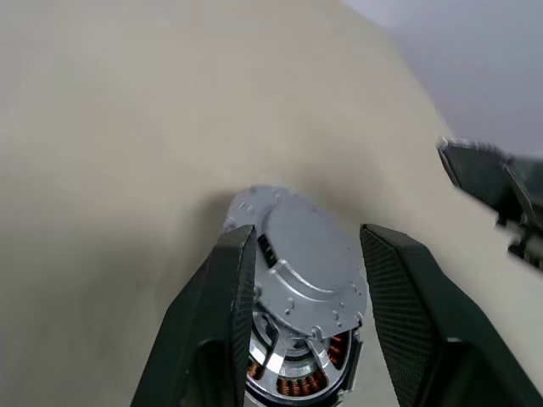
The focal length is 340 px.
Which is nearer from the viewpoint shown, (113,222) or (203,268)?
(203,268)

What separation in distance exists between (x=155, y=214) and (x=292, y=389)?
0.104 m

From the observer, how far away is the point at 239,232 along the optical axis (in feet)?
0.306

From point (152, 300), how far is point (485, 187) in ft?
0.553

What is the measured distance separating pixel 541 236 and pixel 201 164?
18.4 cm

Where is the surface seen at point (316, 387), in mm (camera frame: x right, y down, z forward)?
(20, 80, 147)

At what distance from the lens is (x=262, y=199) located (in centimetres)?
16.7

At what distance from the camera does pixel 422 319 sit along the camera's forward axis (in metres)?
0.063

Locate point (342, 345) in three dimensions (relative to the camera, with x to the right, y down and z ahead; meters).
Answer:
(0.033, 0.065, 0.154)

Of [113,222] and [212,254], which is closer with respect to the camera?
[212,254]

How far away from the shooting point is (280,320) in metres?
0.144

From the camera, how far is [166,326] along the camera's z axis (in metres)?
0.064

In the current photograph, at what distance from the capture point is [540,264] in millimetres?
160

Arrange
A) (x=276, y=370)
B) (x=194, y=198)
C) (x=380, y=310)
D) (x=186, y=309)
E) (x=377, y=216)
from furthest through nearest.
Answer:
(x=377, y=216) → (x=194, y=198) → (x=276, y=370) → (x=380, y=310) → (x=186, y=309)

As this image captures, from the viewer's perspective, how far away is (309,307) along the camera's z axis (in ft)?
0.496

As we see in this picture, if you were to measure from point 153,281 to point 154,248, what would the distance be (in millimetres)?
16

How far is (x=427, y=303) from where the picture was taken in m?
0.063

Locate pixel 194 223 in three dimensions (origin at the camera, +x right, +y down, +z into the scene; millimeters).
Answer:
(-41, 10, 178)

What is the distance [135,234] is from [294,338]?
0.287ft

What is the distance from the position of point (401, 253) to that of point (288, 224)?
0.086 metres

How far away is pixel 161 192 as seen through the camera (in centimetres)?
18.0

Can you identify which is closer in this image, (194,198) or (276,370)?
(276,370)

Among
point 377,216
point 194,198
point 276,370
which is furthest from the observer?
point 377,216
